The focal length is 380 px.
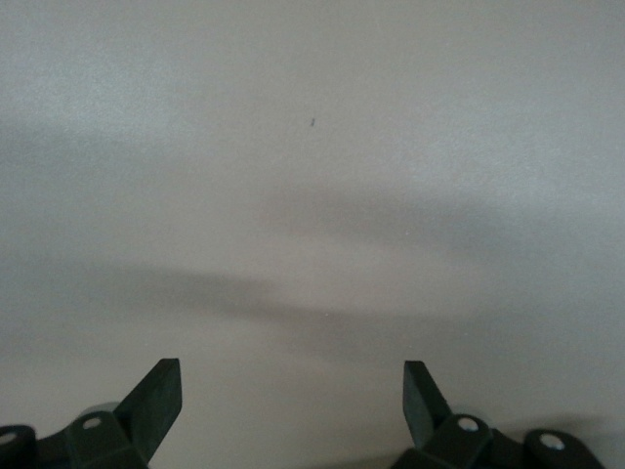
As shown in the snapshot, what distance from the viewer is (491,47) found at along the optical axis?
226mm

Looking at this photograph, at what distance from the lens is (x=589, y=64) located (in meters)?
0.232

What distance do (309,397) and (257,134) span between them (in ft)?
0.587

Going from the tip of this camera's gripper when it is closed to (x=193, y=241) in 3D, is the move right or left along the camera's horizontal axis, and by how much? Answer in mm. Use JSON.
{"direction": "left", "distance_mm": 65}

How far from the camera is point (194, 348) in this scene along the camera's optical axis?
0.816ft

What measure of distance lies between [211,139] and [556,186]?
0.222 meters

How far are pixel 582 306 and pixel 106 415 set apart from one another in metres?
0.295

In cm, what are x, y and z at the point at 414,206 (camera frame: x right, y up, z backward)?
(6.3, 2.0, -24.2)

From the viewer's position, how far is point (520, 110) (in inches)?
9.24

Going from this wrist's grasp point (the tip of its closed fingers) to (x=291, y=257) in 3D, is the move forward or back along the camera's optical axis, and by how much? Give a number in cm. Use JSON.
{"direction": "forward", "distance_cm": 7.7}

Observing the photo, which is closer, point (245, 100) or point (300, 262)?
point (245, 100)

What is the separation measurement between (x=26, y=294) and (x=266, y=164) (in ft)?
0.555

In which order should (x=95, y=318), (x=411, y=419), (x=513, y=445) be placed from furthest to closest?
(x=95, y=318) > (x=411, y=419) > (x=513, y=445)

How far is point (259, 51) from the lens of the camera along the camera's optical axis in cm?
21.6

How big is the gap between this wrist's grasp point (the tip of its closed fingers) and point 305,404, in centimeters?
11.3

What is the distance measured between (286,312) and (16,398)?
18.5 centimetres

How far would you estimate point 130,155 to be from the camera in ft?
0.727

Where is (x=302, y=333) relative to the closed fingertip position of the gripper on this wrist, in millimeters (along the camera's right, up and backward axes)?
(1, -1, -89)

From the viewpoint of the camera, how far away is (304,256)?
0.242 m

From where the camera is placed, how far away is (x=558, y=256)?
0.257m

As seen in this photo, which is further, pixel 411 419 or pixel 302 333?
pixel 302 333

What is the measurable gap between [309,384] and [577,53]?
273mm

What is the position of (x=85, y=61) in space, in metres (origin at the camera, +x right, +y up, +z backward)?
(-0.129, 0.099, -0.210)

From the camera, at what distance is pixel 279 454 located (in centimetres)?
27.0

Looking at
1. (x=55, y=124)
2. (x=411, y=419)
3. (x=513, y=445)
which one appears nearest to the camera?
(x=513, y=445)

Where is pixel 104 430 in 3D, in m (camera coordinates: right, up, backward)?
(-0.057, -0.052, -0.101)

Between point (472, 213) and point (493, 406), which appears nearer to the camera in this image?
point (472, 213)
